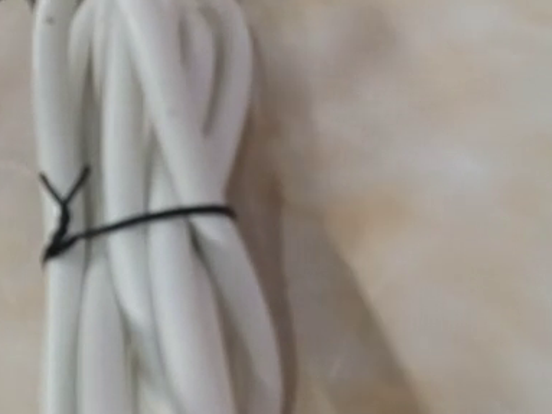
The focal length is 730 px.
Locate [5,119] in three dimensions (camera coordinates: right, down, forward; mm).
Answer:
(-89, -29, 231)

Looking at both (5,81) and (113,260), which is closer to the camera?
(113,260)

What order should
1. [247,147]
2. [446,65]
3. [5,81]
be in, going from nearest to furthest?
[446,65] → [247,147] → [5,81]

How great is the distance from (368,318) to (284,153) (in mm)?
43

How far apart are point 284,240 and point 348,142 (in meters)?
0.02

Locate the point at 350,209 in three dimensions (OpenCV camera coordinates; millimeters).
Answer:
(14, 1, 138)

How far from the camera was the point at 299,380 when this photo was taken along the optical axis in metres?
0.13

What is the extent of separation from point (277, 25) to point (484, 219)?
7.6cm

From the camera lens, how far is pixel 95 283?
11.7 cm

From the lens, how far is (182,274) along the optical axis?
113mm

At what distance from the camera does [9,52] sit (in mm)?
250

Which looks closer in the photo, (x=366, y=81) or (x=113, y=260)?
(x=113, y=260)

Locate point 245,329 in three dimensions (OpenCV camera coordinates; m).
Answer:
(-0.005, 0.020, 0.122)

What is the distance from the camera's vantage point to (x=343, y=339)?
0.13 metres

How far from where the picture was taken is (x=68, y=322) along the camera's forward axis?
11.9 centimetres

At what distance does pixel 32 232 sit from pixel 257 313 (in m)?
0.10

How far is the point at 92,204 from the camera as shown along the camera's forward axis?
13.4 centimetres

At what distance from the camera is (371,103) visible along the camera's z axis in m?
0.15

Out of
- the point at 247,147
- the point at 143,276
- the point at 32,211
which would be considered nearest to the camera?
the point at 143,276

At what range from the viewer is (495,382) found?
0.360 ft

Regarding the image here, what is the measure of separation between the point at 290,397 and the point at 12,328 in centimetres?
8.9

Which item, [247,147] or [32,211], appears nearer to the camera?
[247,147]
